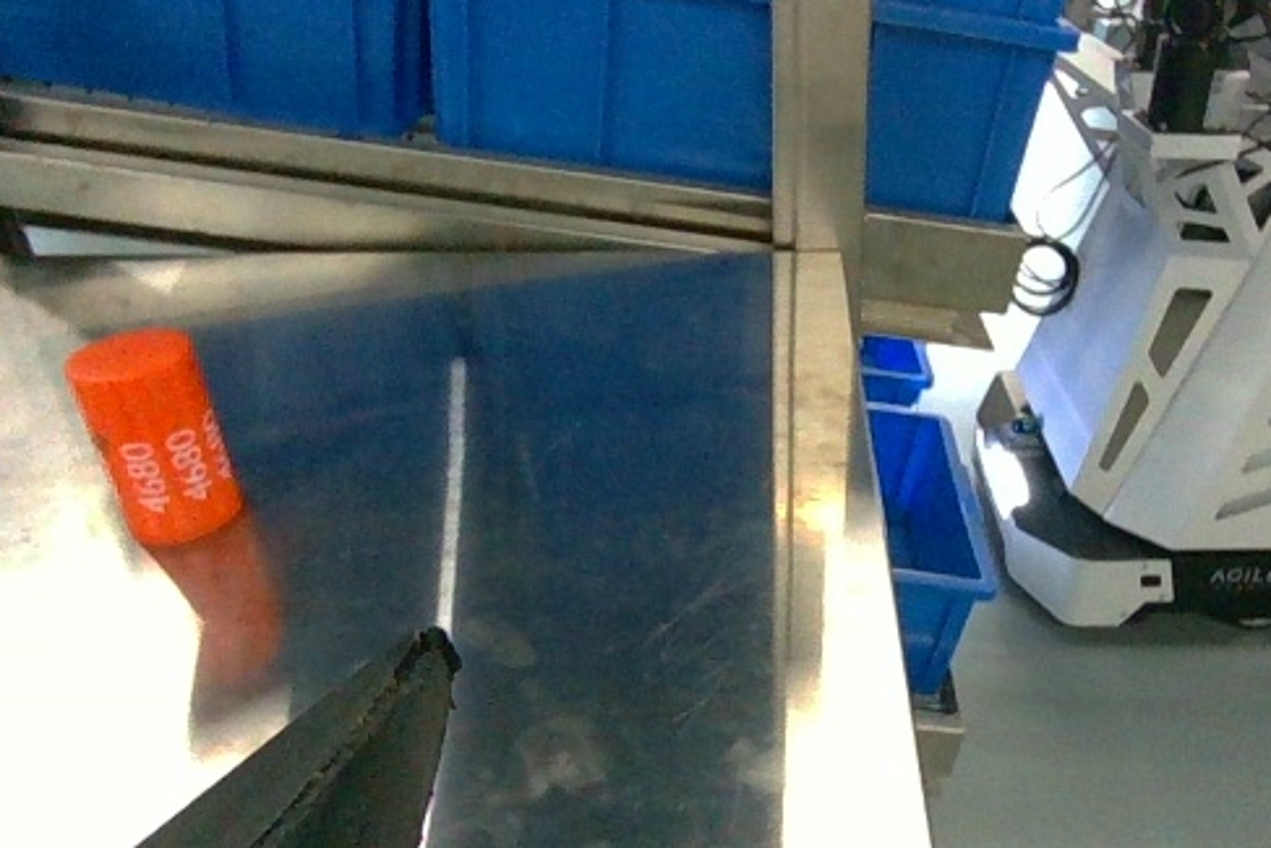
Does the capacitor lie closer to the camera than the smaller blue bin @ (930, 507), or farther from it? closer
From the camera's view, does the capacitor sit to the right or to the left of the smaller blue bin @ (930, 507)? left
